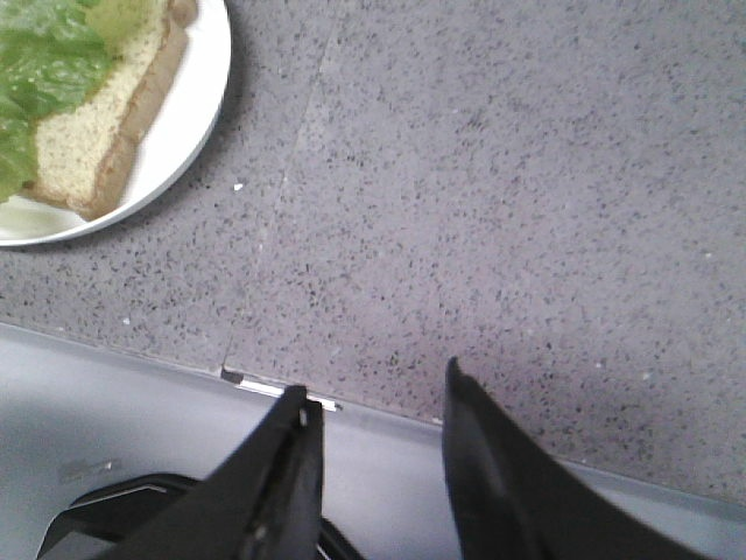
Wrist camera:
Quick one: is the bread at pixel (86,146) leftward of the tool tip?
Yes.
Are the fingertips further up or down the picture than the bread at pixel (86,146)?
Down.
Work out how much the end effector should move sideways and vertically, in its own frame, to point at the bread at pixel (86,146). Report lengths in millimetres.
Left: 131 millimetres and up: 30 millimetres.
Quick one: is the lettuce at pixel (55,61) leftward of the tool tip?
Yes.
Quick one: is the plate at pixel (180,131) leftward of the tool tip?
Yes.
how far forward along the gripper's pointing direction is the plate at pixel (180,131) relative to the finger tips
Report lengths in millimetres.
~180 millimetres.
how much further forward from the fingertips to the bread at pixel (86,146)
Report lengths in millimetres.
~164 millimetres.
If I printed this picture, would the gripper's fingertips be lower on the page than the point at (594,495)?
No.
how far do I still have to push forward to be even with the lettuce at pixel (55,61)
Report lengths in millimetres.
~173 millimetres.
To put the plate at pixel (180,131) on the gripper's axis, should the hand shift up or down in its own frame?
Up.
